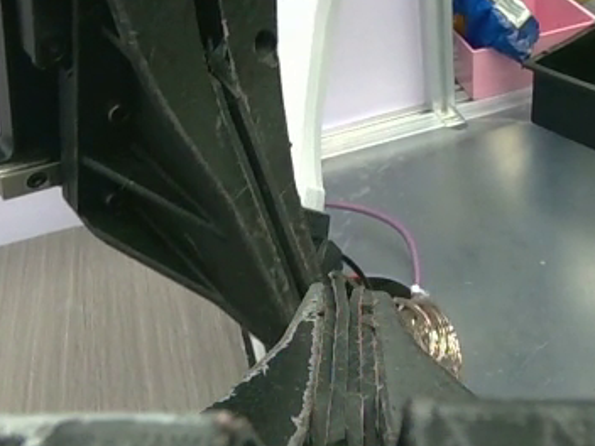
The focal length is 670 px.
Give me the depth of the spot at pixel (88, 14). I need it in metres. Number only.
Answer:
0.162
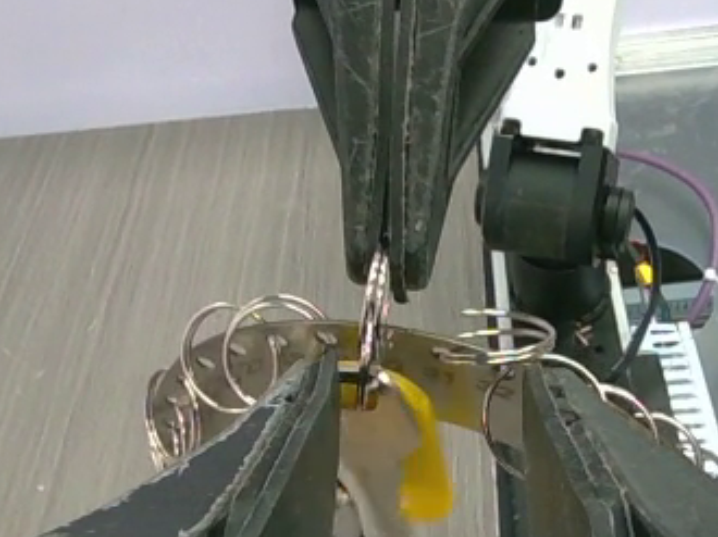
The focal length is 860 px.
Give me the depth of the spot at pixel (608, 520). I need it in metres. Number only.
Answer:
0.077
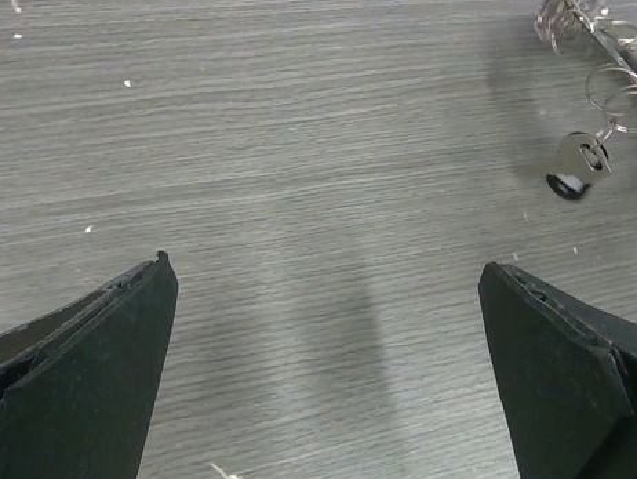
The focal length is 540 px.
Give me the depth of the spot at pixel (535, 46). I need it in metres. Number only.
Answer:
0.299
